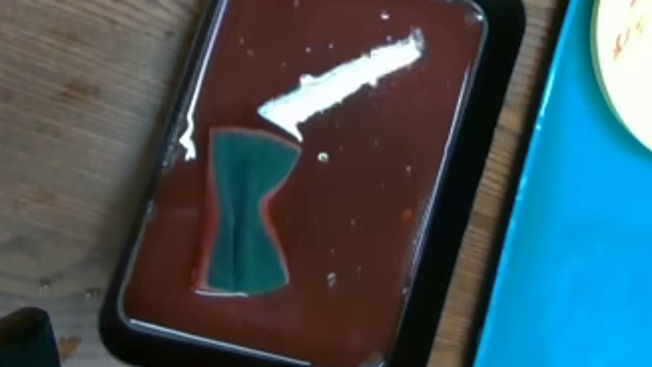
Is the tray seen at x=597, y=304 on the left or right of the gripper as seen in the photo? Answer: right
Teleop check — nudging the hand 6 inches forward, would it still be short of the tray seen at x=597, y=304? Return a boolean. Answer: true
